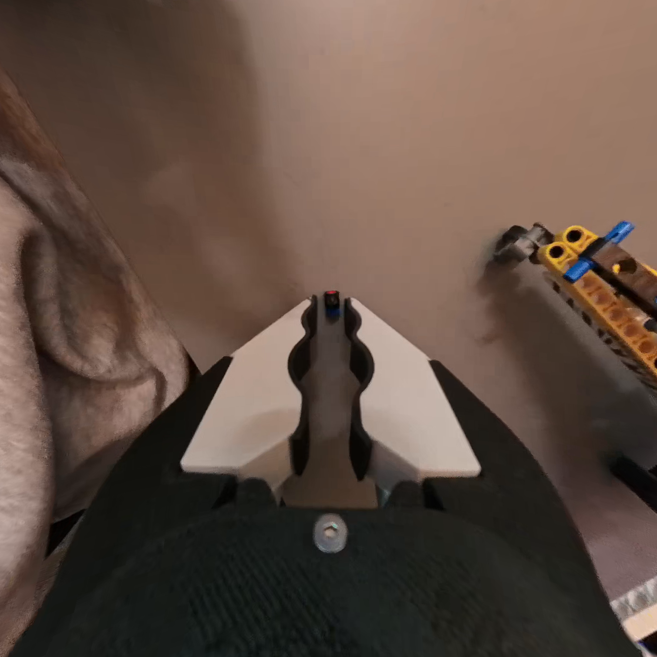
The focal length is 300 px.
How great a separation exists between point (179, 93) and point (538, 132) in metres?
0.158

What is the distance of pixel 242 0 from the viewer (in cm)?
11.7

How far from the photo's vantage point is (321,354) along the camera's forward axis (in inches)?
6.57

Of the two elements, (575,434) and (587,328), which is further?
(575,434)

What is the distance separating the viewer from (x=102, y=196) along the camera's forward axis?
13.9cm

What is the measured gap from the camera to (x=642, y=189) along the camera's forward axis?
0.140m

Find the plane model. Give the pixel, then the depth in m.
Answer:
[615,313], 0.113 m

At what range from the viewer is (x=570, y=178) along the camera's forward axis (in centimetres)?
13.8

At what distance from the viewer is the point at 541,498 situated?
0.191 feet

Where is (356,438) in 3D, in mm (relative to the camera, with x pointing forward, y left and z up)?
(76, -7, -28)

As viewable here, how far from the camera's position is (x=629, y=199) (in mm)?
141

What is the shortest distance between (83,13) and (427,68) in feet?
0.455

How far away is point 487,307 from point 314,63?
0.457ft

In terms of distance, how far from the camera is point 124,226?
14.3 centimetres

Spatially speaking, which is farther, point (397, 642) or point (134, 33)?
point (134, 33)

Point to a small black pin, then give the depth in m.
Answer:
(331, 301), 0.149 m

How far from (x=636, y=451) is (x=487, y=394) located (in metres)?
0.112

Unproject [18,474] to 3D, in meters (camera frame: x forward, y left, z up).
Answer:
(0.127, 0.130, -0.061)

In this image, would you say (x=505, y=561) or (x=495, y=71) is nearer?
(x=505, y=561)
